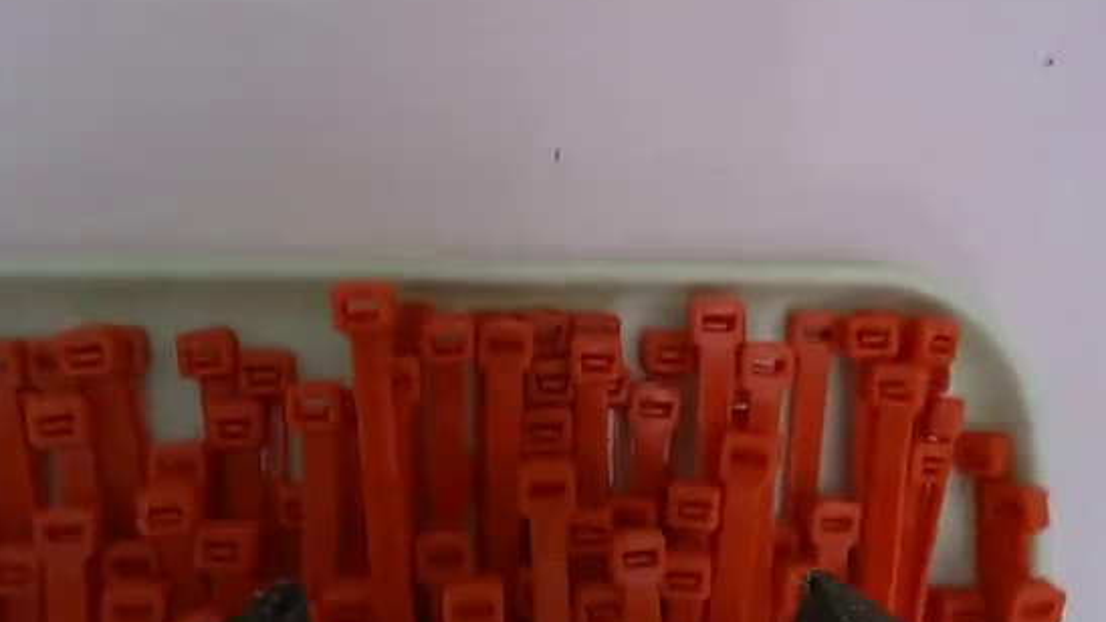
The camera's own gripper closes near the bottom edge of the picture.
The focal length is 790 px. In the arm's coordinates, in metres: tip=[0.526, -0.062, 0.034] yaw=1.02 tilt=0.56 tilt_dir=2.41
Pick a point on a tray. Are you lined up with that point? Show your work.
Tray: at (152, 295)
Going straight down, the gripper lands at: (530, 560)
Gap right in the image ≈ -0.065 m
Gap up in the image ≈ 0.045 m
Image right, in the arm's axes = (cos(yaw), sin(yaw)) = (cos(1.02), sin(1.02)) = (0.523, 0.852)
Image up, in the arm's axes = (-sin(yaw), cos(yaw)) = (-0.852, 0.523)
Move = gap right × image right + gap up × image up = -0.065 × (0.523, 0.852) + 0.045 × (-0.852, 0.523) = (-0.072, -0.032) m
New position = tip + move = (0.526, -0.062) + (-0.072, -0.032) = (0.454, -0.094) m
Distance to move = √((-0.072)² + (-0.032)²) = 0.079 m
Lined up (within 0.02 m)? 0.079 ≥ 0.02, so no
